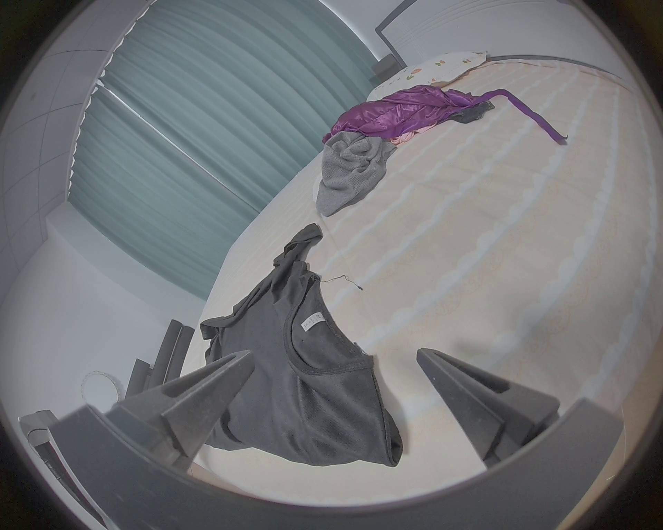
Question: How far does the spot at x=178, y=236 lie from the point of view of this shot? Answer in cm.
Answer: It's about 159.6cm away.

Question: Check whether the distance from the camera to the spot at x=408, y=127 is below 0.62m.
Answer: yes

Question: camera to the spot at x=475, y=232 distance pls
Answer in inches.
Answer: Estimated at 6.1in.

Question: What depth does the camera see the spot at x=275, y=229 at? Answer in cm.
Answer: I'd say 66.9cm.

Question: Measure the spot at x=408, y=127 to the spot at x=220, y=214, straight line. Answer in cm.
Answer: Approximately 177.0cm.

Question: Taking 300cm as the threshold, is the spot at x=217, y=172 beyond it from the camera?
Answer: no

